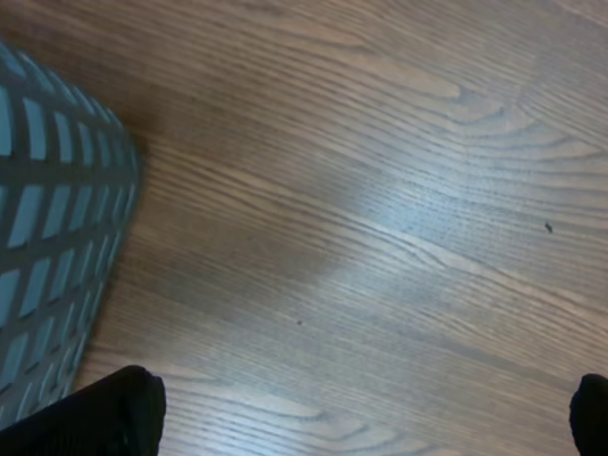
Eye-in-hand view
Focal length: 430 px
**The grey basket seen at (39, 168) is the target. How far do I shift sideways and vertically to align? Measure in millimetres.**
Correction is 124 millimetres left and 26 millimetres up.

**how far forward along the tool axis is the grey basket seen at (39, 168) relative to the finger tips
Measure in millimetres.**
Around 87 millimetres to go.

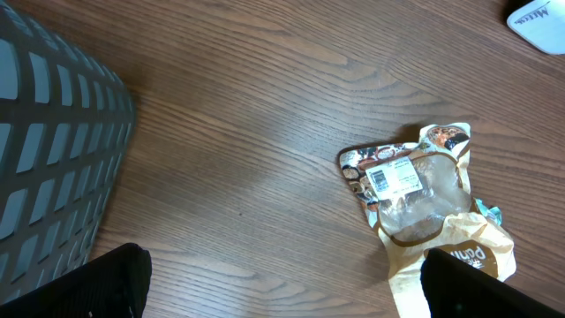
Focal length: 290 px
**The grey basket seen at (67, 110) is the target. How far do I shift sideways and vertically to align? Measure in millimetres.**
Correction is 123 millimetres left and 26 millimetres up.

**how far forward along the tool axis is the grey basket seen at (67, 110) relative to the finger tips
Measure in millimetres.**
Around 87 millimetres to go.

